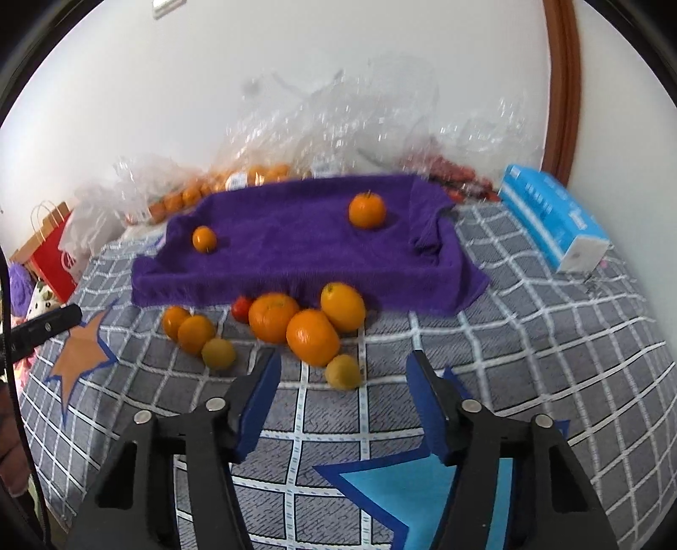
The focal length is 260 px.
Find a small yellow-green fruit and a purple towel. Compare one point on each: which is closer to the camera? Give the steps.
Small yellow-green fruit: at (342, 373), depth ~ 16.3 cm
Purple towel: at (290, 237), depth ~ 30.1 cm
Compare the depths: 16.3 < 30.1
Closer to the camera: small yellow-green fruit
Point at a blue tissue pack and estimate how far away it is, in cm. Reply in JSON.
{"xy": [565, 243], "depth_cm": 19.4}
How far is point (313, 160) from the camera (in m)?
0.367
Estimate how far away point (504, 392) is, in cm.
14.5
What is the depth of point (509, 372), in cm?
15.3
